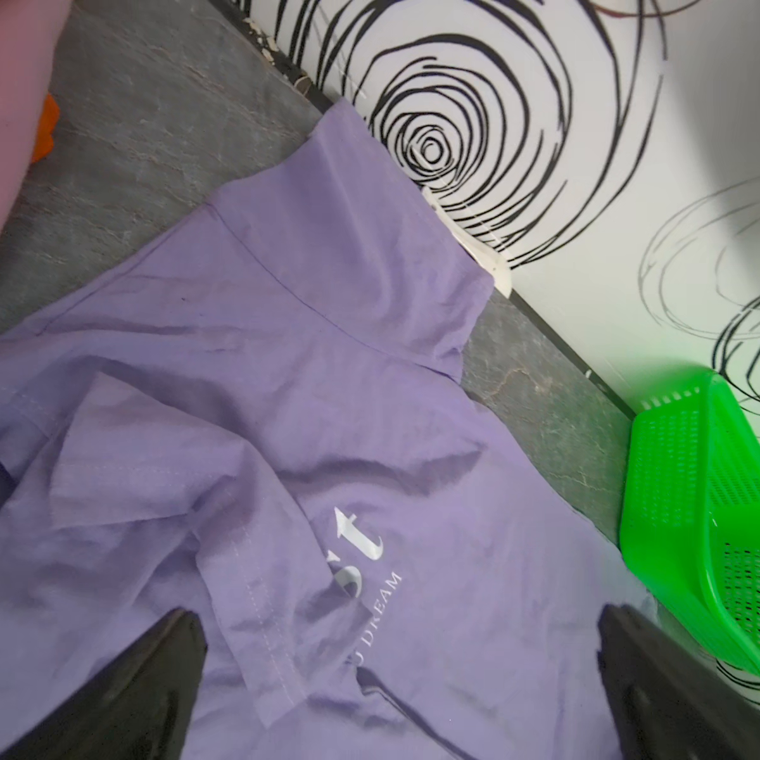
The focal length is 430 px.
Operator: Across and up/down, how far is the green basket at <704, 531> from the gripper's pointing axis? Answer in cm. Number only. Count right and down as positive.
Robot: (28.6, 20.6)
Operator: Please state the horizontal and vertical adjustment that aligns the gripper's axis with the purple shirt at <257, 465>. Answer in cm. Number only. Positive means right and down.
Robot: (-7.6, 5.2)
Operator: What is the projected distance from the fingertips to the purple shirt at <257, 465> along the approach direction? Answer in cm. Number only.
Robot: 12.5
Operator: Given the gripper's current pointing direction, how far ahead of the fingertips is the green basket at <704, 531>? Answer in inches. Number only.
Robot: 9.2
